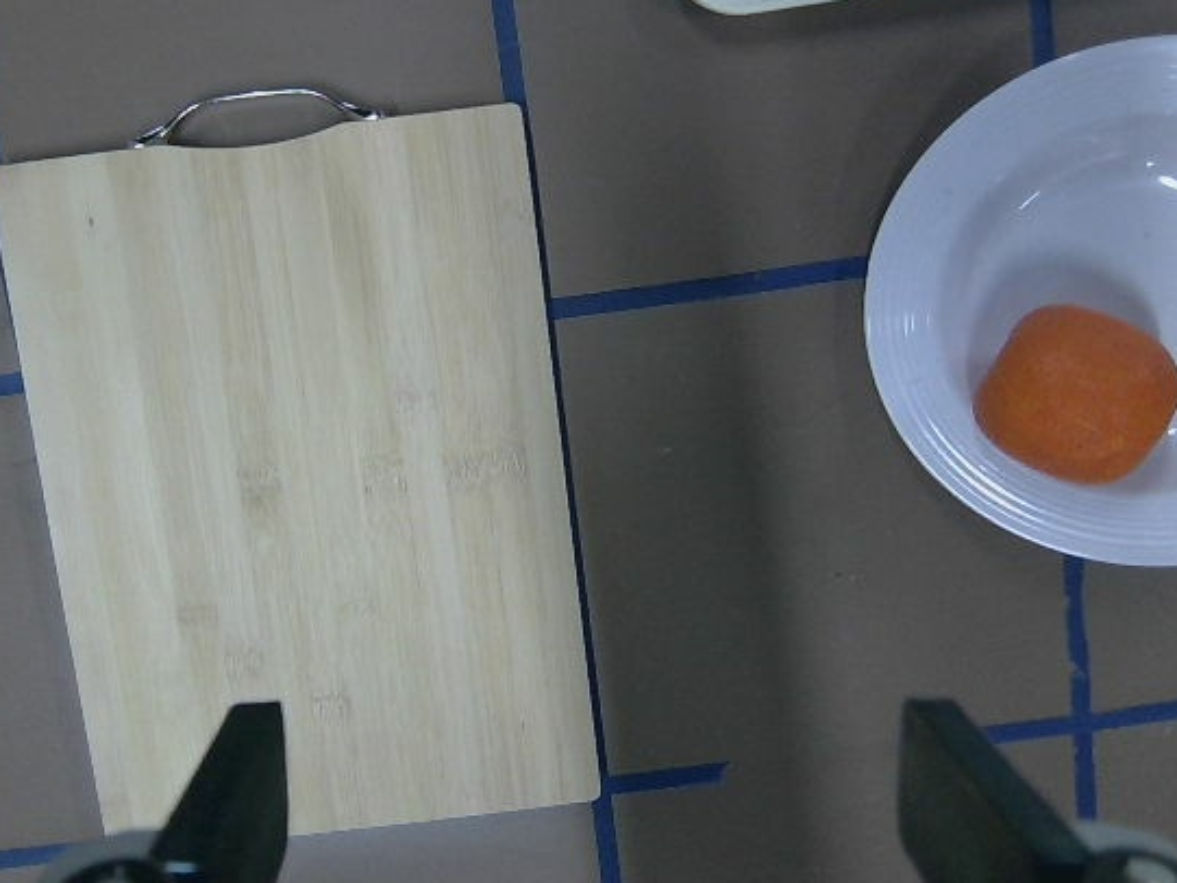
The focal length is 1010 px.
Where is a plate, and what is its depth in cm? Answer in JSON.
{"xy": [1054, 196], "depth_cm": 44.6}
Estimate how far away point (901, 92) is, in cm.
46.1
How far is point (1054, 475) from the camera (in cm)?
45.7
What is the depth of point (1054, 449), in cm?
44.4
